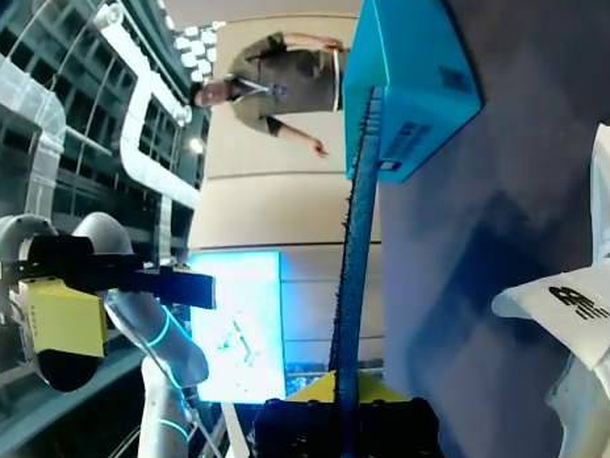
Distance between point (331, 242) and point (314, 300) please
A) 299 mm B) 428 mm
B
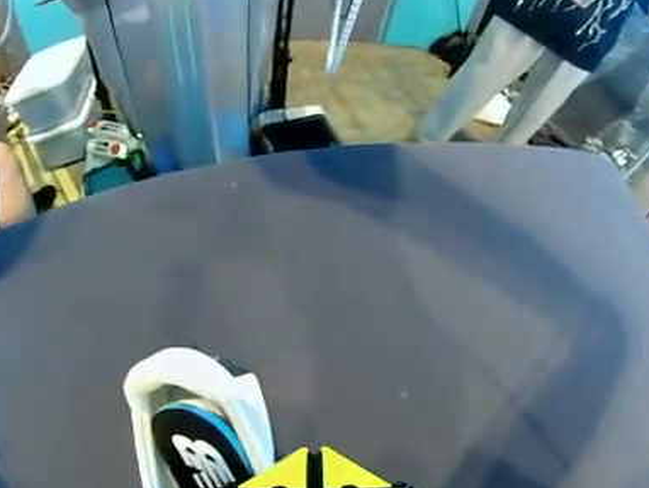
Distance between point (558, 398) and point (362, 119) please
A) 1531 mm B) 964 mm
A
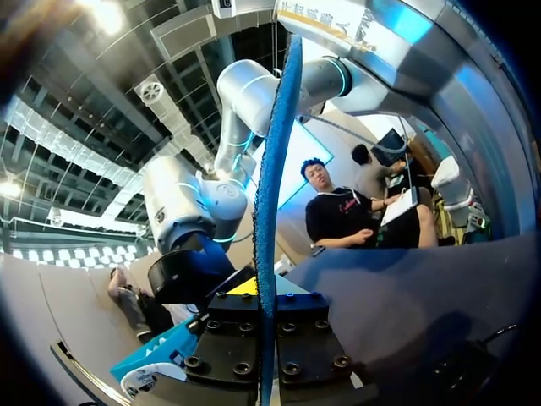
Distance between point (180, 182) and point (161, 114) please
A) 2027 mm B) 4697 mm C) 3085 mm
B
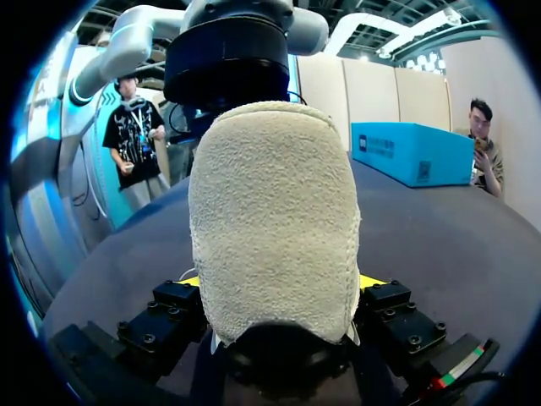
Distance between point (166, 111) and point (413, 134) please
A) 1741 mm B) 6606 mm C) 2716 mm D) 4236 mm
C
